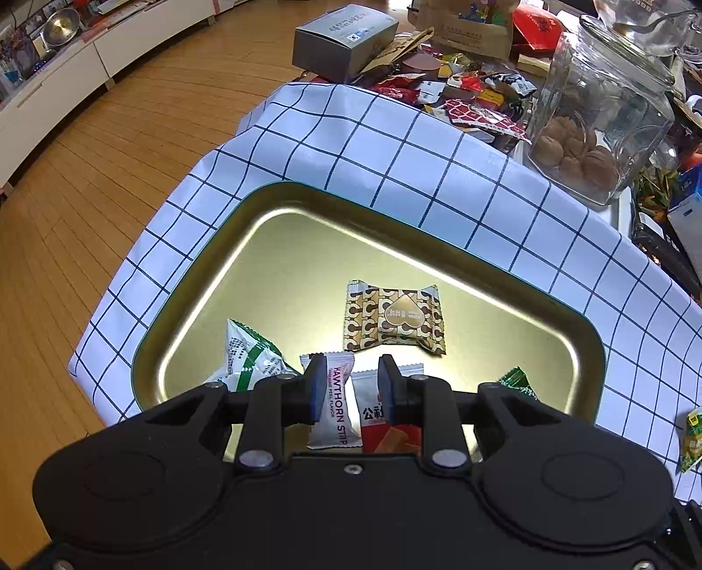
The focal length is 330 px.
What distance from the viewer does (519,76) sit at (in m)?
0.312

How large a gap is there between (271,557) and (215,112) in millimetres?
1080

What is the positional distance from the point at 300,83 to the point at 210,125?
695 millimetres

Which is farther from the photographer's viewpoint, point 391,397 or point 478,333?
point 478,333

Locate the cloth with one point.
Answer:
(395, 153)

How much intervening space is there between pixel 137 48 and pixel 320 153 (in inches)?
65.78

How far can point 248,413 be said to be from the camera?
0.076 metres

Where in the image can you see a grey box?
(342, 37)

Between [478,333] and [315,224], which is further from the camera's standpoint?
[315,224]

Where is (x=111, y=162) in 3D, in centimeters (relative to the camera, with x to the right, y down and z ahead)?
(-77.6, -39.1, 77.5)

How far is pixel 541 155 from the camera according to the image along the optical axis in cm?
28.5

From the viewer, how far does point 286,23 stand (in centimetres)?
121.0

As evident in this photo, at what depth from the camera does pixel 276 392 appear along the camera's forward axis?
0.287ft

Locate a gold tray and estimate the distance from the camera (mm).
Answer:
[306,245], 259 mm

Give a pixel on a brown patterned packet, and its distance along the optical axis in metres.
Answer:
[392, 322], 0.214 metres

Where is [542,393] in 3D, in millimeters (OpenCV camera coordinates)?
(142, 81, 209)

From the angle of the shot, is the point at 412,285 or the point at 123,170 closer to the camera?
the point at 412,285

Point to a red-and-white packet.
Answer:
[373, 416]

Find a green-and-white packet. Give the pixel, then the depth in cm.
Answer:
[246, 353], 19.3 cm

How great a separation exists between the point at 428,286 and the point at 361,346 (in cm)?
7.1

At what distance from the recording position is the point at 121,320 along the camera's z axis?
0.761 feet

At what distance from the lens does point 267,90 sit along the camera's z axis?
89.3 cm

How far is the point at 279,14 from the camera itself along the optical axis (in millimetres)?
1293
